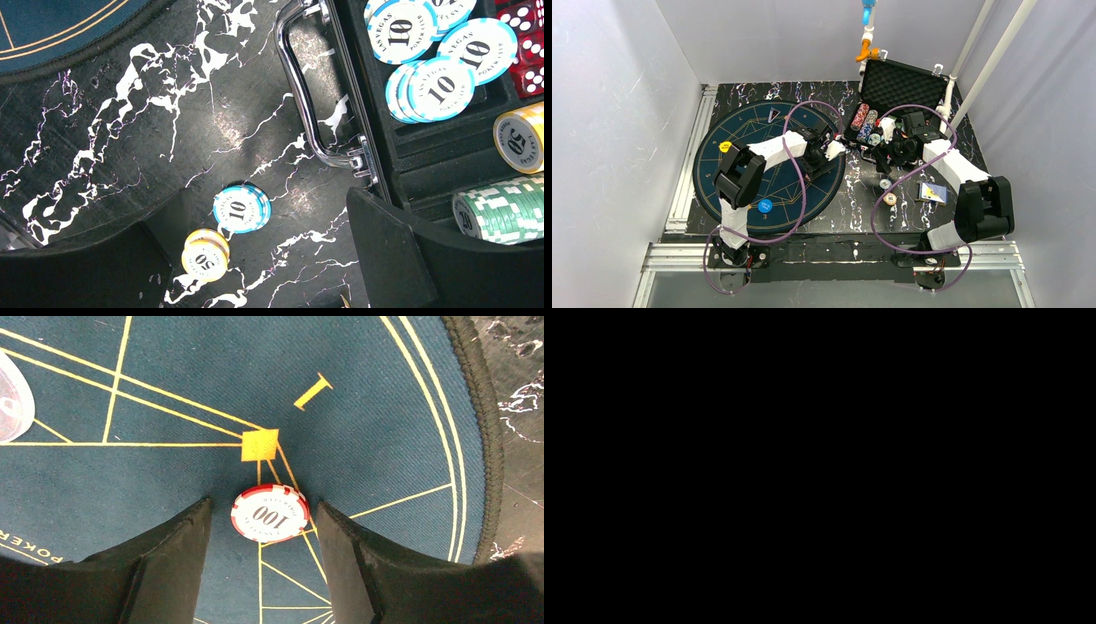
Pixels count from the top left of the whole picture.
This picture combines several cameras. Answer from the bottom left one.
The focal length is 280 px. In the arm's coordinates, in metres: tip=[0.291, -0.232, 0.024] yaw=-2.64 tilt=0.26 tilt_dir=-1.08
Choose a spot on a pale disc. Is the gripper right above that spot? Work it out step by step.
Pale disc: pixel (13, 399)
Where the gripper would land: (262, 505)
Error right in the image ≈ -0.100 m
Error up in the image ≈ 0.061 m
Image right, in the arm's axes = (cos(yaw), sin(yaw)) = (cos(-2.64), sin(-2.64)) = (-0.877, -0.481)
Image up, in the arm's axes = (-sin(yaw), cos(yaw)) = (0.481, -0.877)
Move = error right × image right + error up × image up = -0.100 × (-0.877, -0.481) + 0.061 × (0.481, -0.877) = (0.117, -0.005) m
New position = tip + move = (0.291, -0.232) + (0.117, -0.005) = (0.408, -0.237) m
Distance to move = √(0.117² + (-0.005)²) = 0.117 m
Lined up (within 0.02 m)? 0.117 ≥ 0.02, so no
